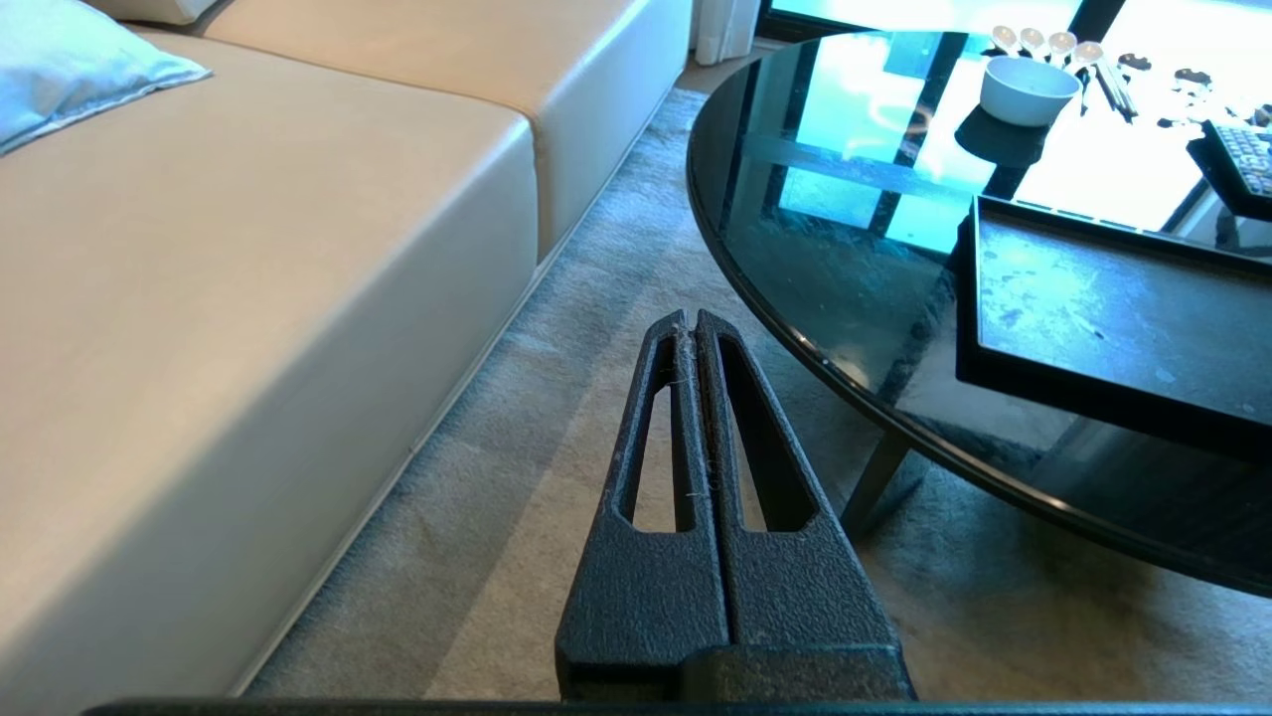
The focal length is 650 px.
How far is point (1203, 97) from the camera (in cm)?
94.3
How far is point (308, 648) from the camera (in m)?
0.772
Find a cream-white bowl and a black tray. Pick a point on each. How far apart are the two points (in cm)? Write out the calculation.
Cream-white bowl: at (1031, 88), depth ~ 88.2 cm
Black tray: at (1115, 316), depth ~ 57.5 cm
Gap across the image ~ 35.6 cm
Depth gap = 88.2 - 57.5 = 30.7 cm
Total distance = sqrt(gap across the image**2 + depth gap**2) = sqrt(35.6**2 + 30.7**2) = 47.0 cm
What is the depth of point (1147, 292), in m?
0.603
